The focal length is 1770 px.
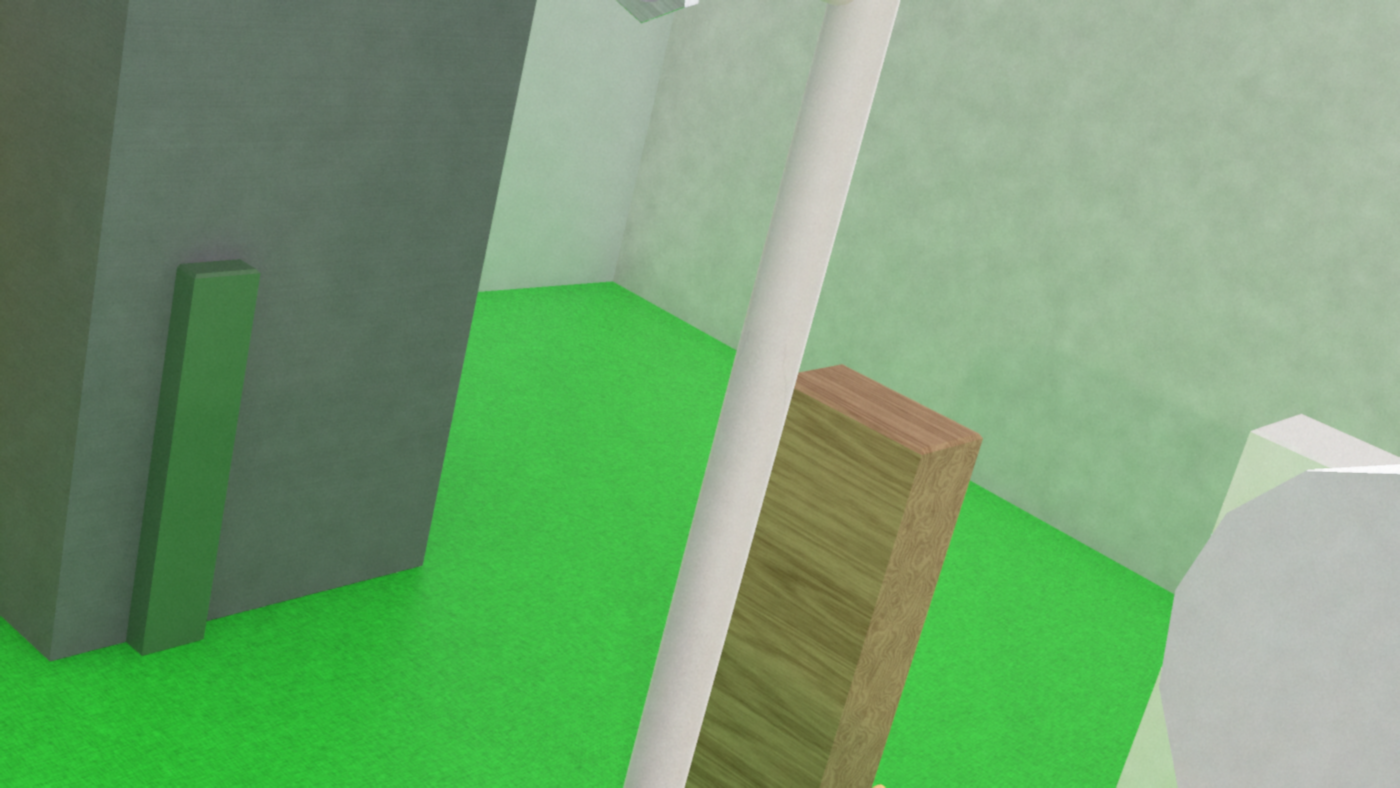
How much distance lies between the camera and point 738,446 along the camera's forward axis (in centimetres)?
26.4

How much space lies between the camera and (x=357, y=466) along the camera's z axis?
237.5 centimetres

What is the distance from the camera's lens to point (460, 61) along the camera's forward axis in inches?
87.21

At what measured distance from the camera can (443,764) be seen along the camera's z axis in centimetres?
212.1

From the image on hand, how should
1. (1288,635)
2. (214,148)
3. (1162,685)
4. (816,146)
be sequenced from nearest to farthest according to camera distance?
1. (816,146)
2. (1288,635)
3. (1162,685)
4. (214,148)

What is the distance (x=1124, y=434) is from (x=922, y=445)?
1681 millimetres

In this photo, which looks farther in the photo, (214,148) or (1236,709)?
(214,148)

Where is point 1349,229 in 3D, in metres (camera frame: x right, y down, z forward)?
(1.038, -0.263, 2.832)

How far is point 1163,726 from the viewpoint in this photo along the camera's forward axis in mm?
1942

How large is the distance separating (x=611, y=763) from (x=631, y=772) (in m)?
1.963

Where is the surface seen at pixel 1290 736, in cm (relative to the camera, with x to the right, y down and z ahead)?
(12.4, 7.2, 37.2)

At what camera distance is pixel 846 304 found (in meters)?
3.553

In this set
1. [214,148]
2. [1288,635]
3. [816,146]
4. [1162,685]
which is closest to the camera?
[816,146]

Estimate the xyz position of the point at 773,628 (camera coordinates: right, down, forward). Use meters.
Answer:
(0.070, 0.223, 1.688)

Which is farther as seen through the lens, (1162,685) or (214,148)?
(214,148)

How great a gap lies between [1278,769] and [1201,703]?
0.023m

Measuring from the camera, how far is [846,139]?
24.8cm

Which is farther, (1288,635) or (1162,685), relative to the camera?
(1162,685)

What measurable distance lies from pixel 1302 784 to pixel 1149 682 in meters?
2.496

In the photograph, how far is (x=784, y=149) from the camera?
11.886 feet

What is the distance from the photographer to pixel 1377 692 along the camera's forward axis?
13.96 inches

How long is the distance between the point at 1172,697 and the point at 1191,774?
0.056 ft

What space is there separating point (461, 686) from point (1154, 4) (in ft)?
5.491
